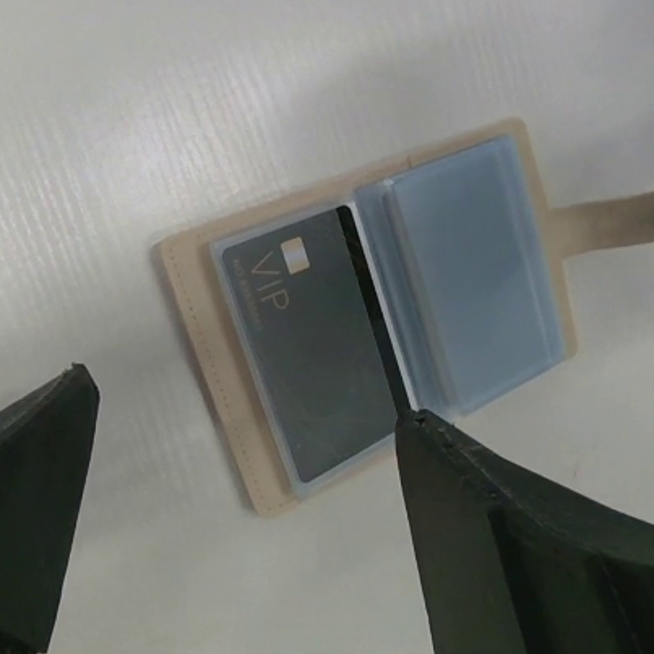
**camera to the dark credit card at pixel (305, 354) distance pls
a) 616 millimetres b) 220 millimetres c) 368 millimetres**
b

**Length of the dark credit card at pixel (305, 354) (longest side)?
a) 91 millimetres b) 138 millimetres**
a

